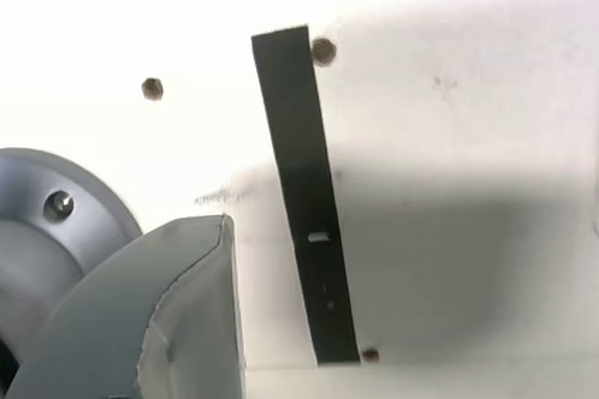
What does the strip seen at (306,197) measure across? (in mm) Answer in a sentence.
From the image, the width of the strip seen at (306,197) is estimated at 20 mm.
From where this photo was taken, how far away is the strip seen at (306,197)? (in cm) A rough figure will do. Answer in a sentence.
From the lens, the strip seen at (306,197) is about 22 cm away.
